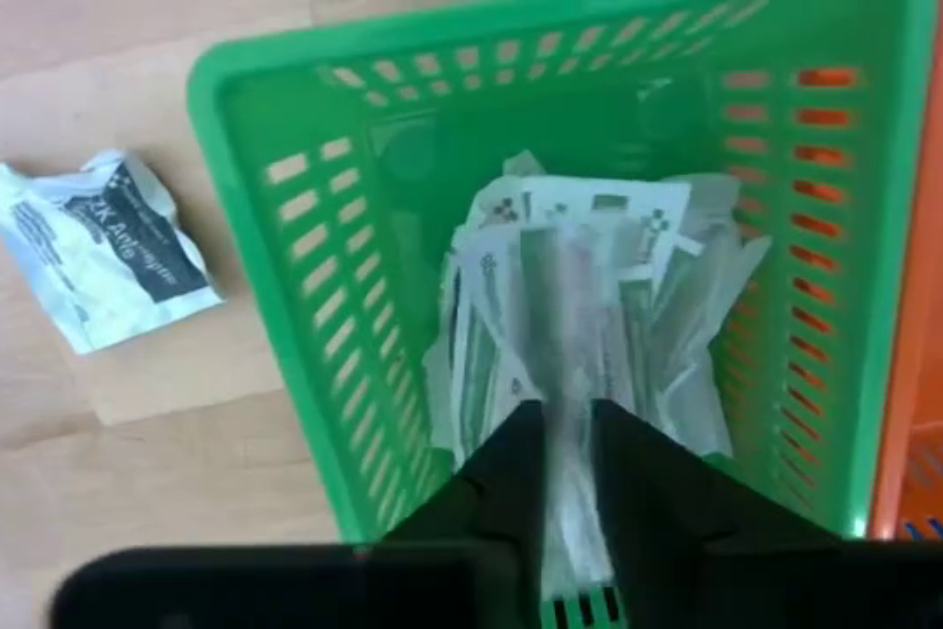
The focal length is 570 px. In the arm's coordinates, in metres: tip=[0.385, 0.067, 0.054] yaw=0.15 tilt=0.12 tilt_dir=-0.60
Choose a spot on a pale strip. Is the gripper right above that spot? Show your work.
Pale strip: at (563, 350)
Going straight down, the gripper lands at: (563, 418)
Offset right in the picture ≈ 0.001 m
Offset up in the picture ≈ 0.012 m
Picture right, in the arm's axes = (cos(yaw), sin(yaw)) = (cos(0.15), sin(0.15)) = (0.989, 0.149)
Picture up, in the arm's axes = (-sin(yaw), cos(yaw)) = (-0.149, 0.989)
Move = offset right × picture right + offset up × picture up = 0.001 × (0.989, 0.149) + 0.012 × (-0.149, 0.989) = (-0.001, 0.012) m
Target = tip + move = (0.385, 0.067) + (-0.001, 0.012) = (0.384, 0.079) m
Distance to move = √((-0.001)² + 0.012²) = 0.012 m
Lined up (within 0.02 m)? 0.012 < 0.02, so yes
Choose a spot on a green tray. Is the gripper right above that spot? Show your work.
Green tray: at (297, 278)
Going straight down, the gripper lands at: (563, 418)
Offset right in the picture ≈ -0.048 m
Offset up in the picture ≈ 0.028 m
Picture right, in the arm's axes = (cos(yaw), sin(yaw)) = (cos(0.15), sin(0.15)) = (0.989, 0.149)
Picture up, in the arm's axes = (-sin(yaw), cos(yaw)) = (-0.149, 0.989)
Move = offset right × picture right + offset up × picture up = -0.048 × (0.989, 0.149) + 0.028 × (-0.149, 0.989) = (-0.052, 0.021) m
Target = tip + move = (0.385, 0.067) + (-0.052, 0.021) = (0.333, 0.088) m
Distance to move = √((-0.052)² + 0.021²) = 0.056 m
Lined up (within 0.02 m)? 0.056 ≥ 0.02, so no
